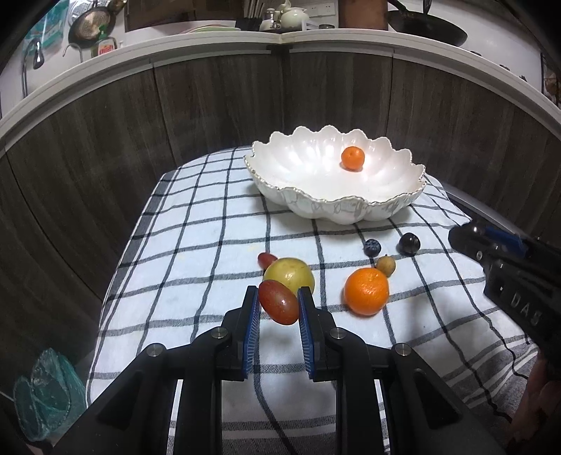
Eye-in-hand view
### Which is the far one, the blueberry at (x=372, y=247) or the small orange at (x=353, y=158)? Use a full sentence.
Between the blueberry at (x=372, y=247) and the small orange at (x=353, y=158), the object deeper in the scene is the small orange.

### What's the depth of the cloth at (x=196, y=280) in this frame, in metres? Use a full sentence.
The cloth at (x=196, y=280) lies at roughly 0.226 metres from the camera.

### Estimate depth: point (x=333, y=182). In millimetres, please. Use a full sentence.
Point (x=333, y=182) appears at a camera distance of 356 millimetres.

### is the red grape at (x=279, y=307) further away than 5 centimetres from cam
yep

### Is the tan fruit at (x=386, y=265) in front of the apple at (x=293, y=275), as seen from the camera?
nope

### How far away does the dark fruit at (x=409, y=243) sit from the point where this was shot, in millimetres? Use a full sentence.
The dark fruit at (x=409, y=243) sits 225 millimetres from the camera.

